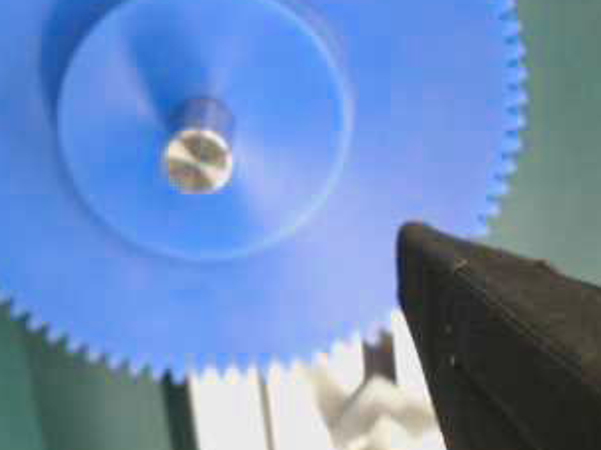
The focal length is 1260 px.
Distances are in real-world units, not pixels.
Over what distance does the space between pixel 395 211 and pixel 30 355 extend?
11.5 cm

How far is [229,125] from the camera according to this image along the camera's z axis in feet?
0.72

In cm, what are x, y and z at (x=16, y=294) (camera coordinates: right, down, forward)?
(-5.6, 1.4, 24.7)

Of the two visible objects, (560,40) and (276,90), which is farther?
(560,40)

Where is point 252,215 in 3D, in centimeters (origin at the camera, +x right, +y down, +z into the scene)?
(-0.9, -0.2, 23.0)

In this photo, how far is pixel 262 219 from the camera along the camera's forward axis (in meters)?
0.23

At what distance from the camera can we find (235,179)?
22.7 cm

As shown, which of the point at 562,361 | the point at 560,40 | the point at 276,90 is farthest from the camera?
the point at 560,40

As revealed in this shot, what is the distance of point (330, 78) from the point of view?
0.725 feet

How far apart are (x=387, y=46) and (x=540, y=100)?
70mm

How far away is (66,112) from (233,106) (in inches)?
1.16

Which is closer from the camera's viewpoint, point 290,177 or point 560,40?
point 290,177

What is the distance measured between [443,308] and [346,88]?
0.09m

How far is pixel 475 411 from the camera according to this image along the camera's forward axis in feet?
0.47

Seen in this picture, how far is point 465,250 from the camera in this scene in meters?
0.14

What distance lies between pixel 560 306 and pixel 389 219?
118 mm

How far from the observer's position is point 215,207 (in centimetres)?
22.9

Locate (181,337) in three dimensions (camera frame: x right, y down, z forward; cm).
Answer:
(-2.4, 2.2, 25.1)

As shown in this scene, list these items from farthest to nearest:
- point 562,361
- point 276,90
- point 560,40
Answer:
point 560,40 > point 276,90 > point 562,361

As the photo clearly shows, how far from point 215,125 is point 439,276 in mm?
80

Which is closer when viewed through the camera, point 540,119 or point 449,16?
point 449,16

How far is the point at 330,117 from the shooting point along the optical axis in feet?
0.73

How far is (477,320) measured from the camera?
13.1cm
